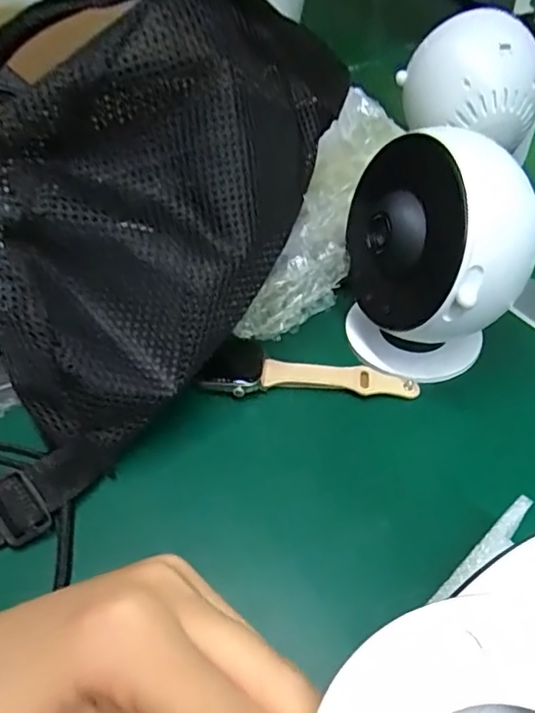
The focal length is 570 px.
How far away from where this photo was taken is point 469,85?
0.431 metres

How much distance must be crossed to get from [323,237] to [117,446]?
0.171 metres

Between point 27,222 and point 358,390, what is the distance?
17.7cm

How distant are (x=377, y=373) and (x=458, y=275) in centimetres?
8.6

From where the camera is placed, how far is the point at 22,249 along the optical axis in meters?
0.261

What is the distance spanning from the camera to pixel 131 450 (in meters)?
0.285

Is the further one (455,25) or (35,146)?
(455,25)

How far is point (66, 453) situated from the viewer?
273 millimetres

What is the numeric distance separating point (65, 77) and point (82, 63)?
0.011 m

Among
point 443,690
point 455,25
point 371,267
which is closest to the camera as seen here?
point 443,690

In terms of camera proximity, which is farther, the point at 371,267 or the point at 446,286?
the point at 371,267

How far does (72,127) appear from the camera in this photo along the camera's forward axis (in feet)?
0.932

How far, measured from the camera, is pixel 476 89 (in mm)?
430

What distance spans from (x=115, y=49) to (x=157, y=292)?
0.106 metres

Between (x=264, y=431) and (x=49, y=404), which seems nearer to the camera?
(x=49, y=404)

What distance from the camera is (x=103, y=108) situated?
28.5 cm

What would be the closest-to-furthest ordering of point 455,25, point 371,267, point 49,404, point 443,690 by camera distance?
point 443,690 < point 49,404 < point 371,267 < point 455,25

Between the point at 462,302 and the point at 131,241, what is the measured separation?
0.505ft

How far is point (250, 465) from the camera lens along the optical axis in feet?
1.022

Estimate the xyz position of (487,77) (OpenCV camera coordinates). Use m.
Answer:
(0.162, -0.202, 0.426)

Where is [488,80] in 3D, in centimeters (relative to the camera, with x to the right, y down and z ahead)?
(16.3, -19.9, 42.6)

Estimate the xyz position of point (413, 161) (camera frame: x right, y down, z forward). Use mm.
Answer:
(74, -96, 291)

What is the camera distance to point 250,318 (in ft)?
1.047
